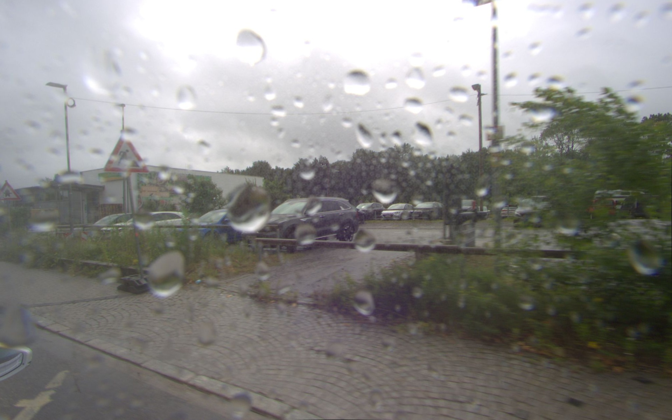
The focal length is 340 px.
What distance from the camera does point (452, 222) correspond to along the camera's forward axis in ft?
24.9

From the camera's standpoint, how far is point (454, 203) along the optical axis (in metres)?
7.60

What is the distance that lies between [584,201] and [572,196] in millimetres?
439

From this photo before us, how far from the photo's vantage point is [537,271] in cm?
360

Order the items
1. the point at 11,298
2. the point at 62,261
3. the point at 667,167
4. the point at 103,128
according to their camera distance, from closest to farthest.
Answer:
the point at 667,167 → the point at 103,128 → the point at 11,298 → the point at 62,261

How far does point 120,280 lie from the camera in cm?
766

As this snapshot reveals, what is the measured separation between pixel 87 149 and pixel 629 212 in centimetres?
809

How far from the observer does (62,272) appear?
29.8ft

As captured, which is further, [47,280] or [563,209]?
[47,280]

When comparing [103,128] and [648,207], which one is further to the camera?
[103,128]

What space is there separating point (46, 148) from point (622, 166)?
63.1ft

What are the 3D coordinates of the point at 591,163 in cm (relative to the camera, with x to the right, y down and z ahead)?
(272, -54, 367)

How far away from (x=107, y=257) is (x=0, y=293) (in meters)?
1.97

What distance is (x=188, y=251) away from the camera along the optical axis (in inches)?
326

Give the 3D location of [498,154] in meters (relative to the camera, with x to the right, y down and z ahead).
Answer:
(2.51, -0.91, 5.30)

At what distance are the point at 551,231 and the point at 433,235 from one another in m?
10.9

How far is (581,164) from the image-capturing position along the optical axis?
3.77m

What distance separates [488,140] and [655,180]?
226cm

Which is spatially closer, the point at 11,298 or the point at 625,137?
the point at 625,137

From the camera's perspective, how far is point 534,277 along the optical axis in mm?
3722

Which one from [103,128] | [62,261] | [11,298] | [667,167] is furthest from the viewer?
[62,261]

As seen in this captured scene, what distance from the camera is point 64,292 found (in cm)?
697

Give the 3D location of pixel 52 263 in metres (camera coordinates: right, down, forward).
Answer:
(-8.16, 1.31, 9.87)
